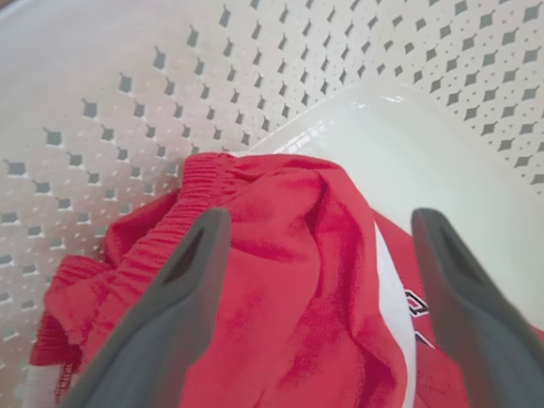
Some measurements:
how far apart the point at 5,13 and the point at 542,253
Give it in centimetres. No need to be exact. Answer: 22
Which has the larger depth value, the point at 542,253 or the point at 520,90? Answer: point at 542,253
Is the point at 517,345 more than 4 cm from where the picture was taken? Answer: yes
